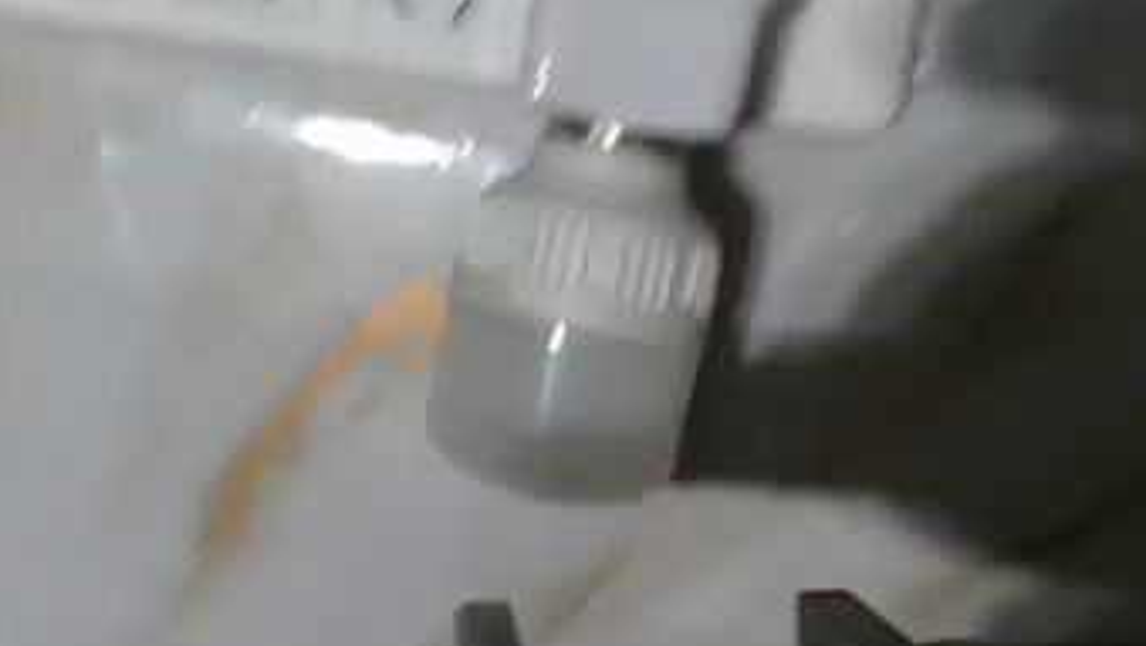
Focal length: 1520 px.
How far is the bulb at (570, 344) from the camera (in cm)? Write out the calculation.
Actual span ~ 6.5 cm
Edge pixels: (534, 490), (621, 143)
Span in the image = sqrt((621 - 534)**2 + (490 - 143)**2) = 358 px
Distance from the camera = focal length * actual span / span in the image = 1520 * 6.5 / 358 = 27.6 cm
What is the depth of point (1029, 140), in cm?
34.5
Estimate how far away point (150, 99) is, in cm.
37.3
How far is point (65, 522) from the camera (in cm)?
38.9
